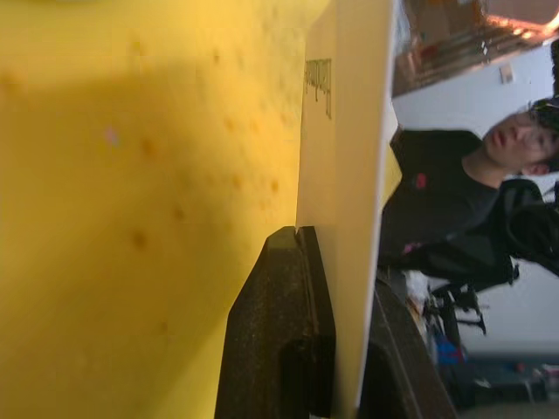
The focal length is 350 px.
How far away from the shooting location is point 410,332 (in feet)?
0.203

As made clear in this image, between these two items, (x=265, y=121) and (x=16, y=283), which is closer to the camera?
(x=16, y=283)

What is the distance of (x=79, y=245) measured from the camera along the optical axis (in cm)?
8.5

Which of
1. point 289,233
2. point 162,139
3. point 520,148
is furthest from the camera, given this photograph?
point 520,148

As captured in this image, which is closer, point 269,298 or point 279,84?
point 269,298

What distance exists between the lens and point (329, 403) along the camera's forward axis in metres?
0.061

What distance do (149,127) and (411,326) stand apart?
0.094 meters

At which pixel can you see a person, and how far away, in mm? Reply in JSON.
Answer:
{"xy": [455, 201], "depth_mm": 928}

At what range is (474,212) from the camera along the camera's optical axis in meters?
0.941

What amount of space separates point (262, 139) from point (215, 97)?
0.108 feet

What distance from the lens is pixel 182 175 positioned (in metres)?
0.117

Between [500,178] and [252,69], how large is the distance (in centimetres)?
96.8

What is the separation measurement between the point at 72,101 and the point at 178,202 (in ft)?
0.136

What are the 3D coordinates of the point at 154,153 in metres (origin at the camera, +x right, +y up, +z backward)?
(-0.040, 0.018, -0.108)

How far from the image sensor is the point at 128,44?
0.105m

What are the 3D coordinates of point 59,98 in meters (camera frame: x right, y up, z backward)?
(-0.055, 0.028, -0.086)

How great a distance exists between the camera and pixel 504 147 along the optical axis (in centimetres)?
89.2

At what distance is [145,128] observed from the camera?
108mm
